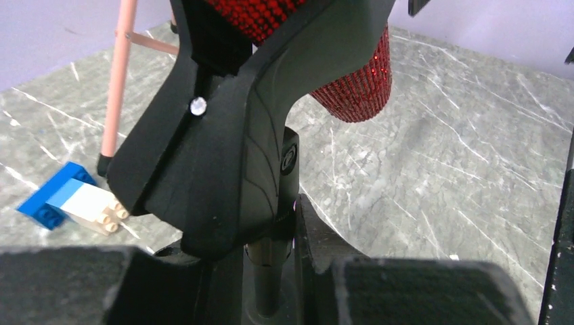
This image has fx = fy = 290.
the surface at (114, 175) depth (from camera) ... 0.075 m
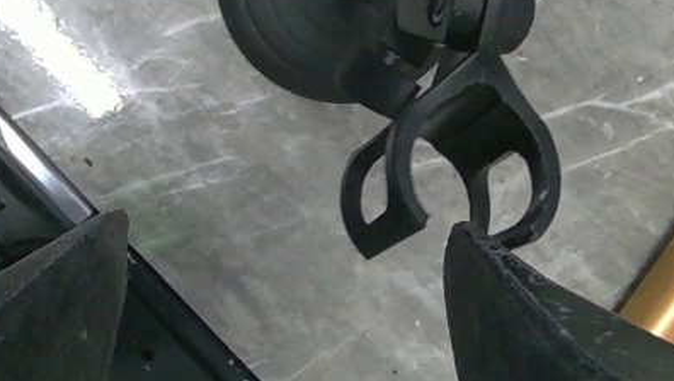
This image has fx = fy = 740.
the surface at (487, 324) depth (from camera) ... 0.113 m
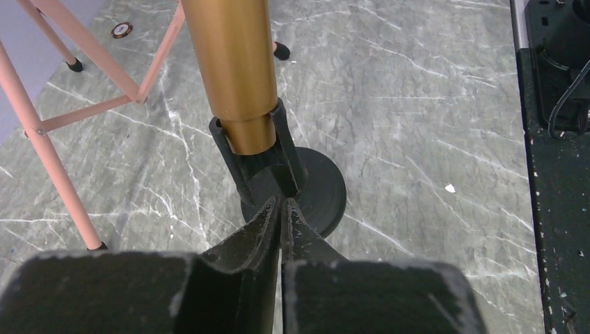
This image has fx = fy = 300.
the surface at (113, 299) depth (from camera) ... 0.031 m
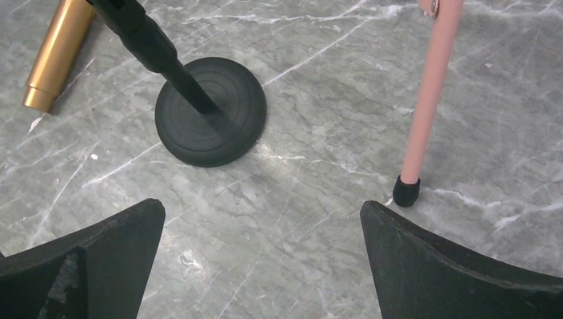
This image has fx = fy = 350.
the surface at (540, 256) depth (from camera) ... 0.273 m
